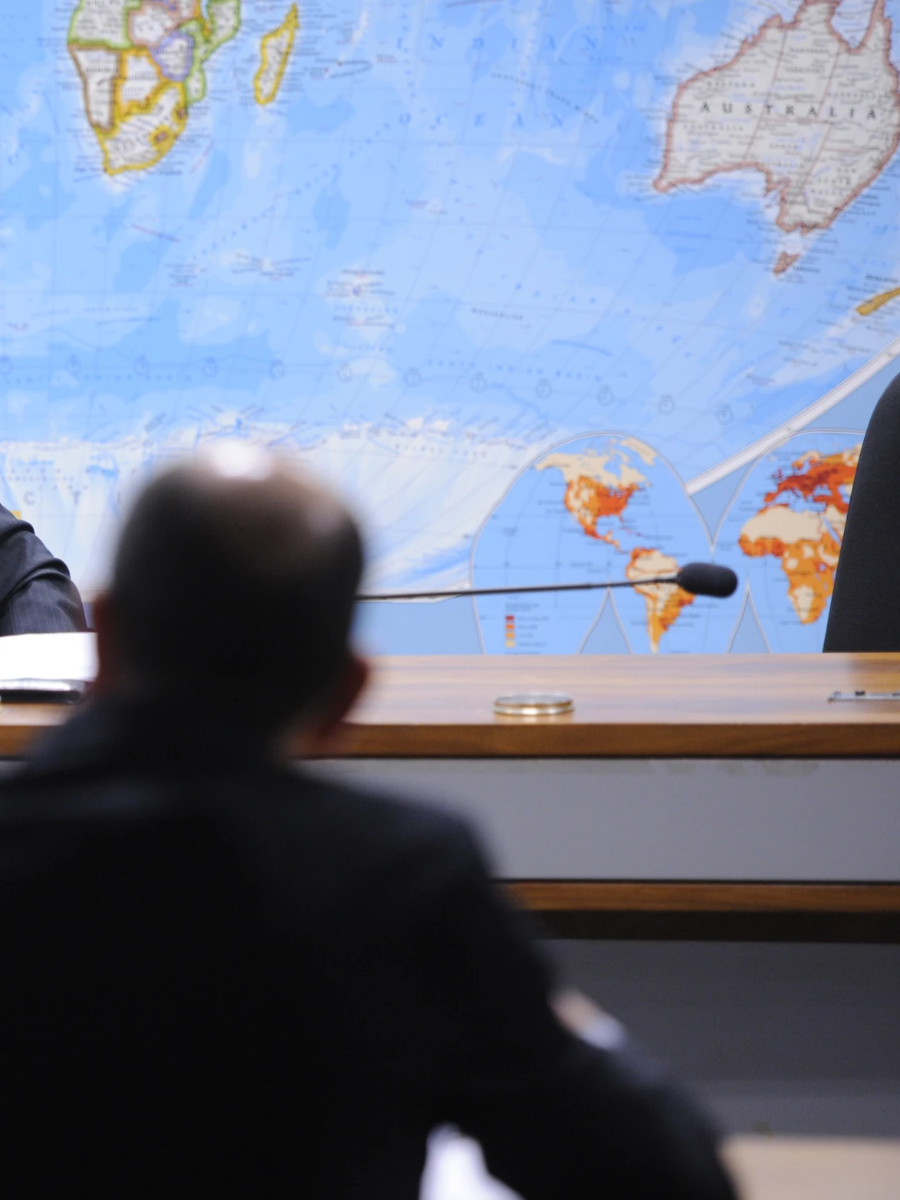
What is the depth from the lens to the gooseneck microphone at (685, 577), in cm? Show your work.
Opposite edges: (366, 594), (737, 589)
Real span across the view ≈ 35.7 cm
Span in pixels = √((737 - 366)² + (594 - 589)²) = 371 px
Focal length ≈ 6880 px
Distance = focal length · real span / span in pixels = 6880 · 35.7 / 371 = 662.0 cm
